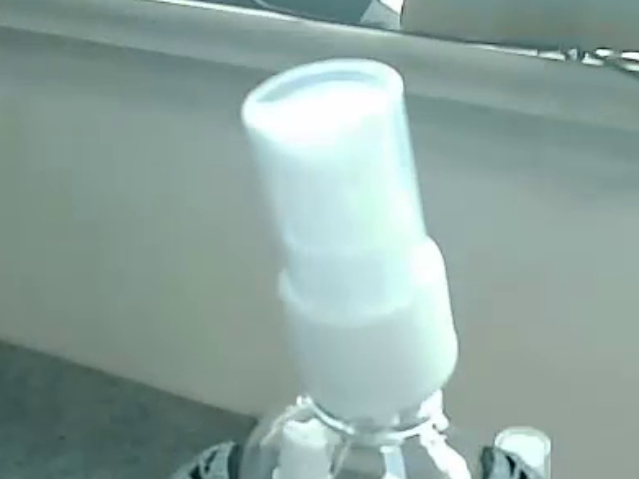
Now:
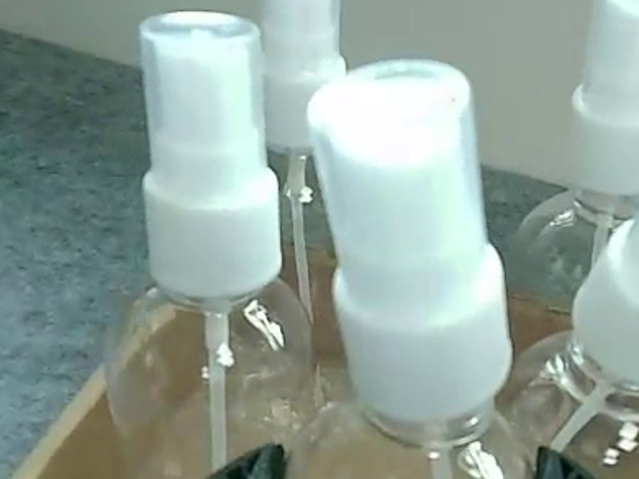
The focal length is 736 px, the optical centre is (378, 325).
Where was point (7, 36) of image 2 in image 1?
[68, 367]
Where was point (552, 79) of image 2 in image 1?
[499, 414]
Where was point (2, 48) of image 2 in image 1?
[63, 377]
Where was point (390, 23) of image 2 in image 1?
hidden
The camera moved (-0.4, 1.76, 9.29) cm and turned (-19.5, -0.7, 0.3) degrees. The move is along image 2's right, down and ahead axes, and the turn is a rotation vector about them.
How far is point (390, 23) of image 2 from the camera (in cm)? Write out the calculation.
Match in image 1: hidden, so can't triangulate
Depth by eye ≈ 37.5 cm
